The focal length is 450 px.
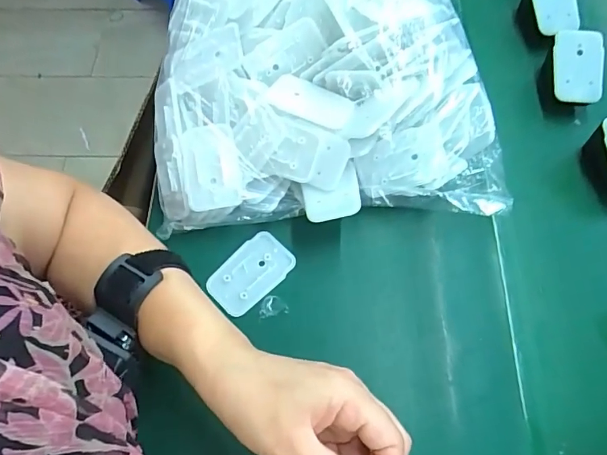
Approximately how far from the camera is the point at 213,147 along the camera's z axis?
36.3 centimetres

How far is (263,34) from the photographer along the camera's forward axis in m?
0.377

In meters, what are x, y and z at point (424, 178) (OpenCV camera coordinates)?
(0.096, -0.039, 0.357)

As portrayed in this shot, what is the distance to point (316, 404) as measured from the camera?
0.753 feet

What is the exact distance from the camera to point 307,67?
0.371 meters

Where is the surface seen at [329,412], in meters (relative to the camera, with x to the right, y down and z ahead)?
(0.013, 0.095, 0.231)

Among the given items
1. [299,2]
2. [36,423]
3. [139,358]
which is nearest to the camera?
[36,423]

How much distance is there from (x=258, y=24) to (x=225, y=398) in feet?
0.962

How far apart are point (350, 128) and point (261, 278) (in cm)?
13.8

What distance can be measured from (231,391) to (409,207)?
203 millimetres

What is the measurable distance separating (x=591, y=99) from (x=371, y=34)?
0.699ft

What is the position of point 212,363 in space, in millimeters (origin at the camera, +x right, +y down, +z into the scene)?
(-50, 74, 245)

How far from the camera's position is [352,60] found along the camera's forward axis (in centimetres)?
34.4

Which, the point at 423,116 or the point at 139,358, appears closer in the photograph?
the point at 139,358

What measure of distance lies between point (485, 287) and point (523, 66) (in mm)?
244

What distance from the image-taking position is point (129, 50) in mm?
1368

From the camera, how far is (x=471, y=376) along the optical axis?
0.335 metres

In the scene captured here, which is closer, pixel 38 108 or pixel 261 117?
pixel 261 117

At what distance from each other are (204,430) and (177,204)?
17.6 centimetres

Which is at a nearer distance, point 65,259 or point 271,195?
point 65,259

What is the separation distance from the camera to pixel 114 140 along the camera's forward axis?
4.347 ft

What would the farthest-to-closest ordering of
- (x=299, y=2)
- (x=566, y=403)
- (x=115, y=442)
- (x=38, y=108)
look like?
(x=38, y=108) → (x=299, y=2) → (x=566, y=403) → (x=115, y=442)

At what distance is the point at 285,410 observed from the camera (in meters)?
0.228
